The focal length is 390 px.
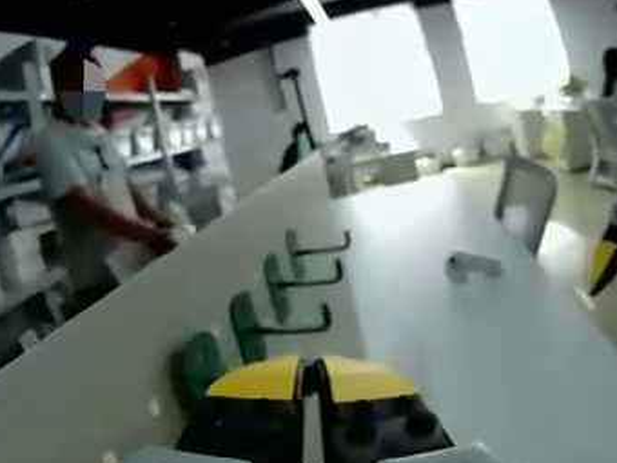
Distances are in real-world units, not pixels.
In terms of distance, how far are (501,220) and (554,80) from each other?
527.6cm

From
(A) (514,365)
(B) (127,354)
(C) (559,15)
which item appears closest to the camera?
(B) (127,354)

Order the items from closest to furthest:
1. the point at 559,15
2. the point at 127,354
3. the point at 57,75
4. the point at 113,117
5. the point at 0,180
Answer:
the point at 127,354 → the point at 57,75 → the point at 0,180 → the point at 113,117 → the point at 559,15

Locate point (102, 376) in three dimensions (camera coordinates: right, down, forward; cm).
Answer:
(-5.6, 4.2, 9.0)

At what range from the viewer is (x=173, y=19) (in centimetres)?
374.1

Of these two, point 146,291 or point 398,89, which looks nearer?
point 146,291

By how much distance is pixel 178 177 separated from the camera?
151.07 inches

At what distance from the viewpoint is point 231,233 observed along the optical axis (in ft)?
0.619

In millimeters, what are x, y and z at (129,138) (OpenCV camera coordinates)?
(-1570, -770, 3050)

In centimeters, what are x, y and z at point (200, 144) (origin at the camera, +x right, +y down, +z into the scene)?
(-128.8, -101.3, 437.7)

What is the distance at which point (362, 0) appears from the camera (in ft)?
15.652

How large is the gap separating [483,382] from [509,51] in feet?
18.907

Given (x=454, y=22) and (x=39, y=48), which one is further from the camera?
(x=454, y=22)

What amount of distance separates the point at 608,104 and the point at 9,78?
3.776m

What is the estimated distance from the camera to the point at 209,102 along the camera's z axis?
4772 millimetres

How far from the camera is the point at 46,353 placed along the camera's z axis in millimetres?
76

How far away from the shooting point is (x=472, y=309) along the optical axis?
0.688 metres

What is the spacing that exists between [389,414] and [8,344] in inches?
97.86

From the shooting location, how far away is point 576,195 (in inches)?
132.55

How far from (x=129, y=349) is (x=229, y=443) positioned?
0.151 feet

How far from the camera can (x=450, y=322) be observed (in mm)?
677

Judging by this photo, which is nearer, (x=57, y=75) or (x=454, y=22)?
(x=57, y=75)

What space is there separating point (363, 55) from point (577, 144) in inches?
124.65
